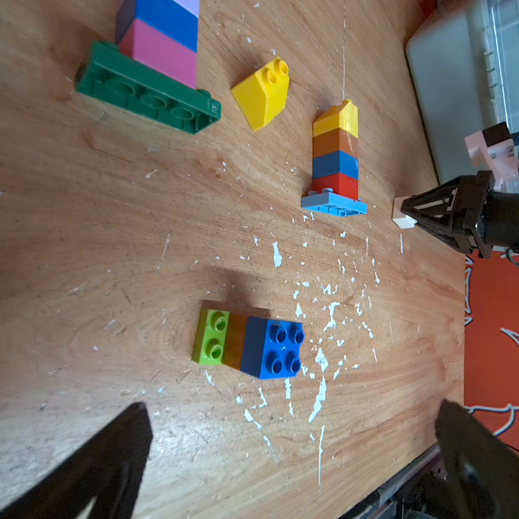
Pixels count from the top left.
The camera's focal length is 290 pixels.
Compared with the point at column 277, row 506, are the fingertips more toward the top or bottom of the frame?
Top.
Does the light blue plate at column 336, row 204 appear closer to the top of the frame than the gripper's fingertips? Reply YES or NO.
YES.
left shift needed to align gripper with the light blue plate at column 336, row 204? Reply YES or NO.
NO.
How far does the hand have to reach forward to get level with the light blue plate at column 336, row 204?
0.180 m.
